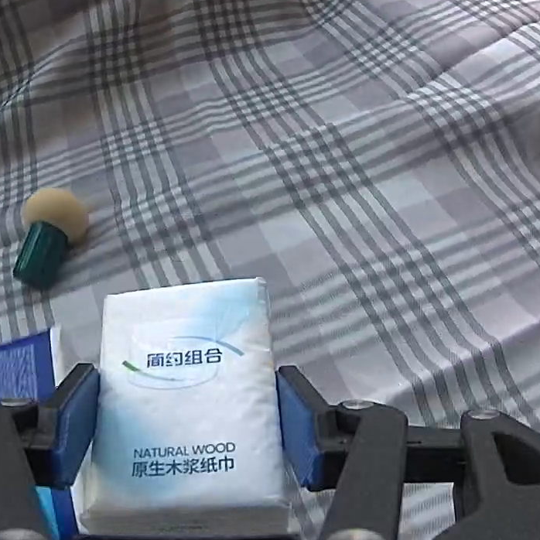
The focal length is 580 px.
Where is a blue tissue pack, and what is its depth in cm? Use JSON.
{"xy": [27, 370], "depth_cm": 22.1}
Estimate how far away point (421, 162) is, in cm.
32.5
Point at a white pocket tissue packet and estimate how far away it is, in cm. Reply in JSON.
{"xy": [186, 457], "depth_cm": 12.0}
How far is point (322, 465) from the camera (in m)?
0.090
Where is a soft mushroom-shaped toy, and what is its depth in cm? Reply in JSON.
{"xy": [57, 220], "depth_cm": 32.8}
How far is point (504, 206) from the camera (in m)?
0.292
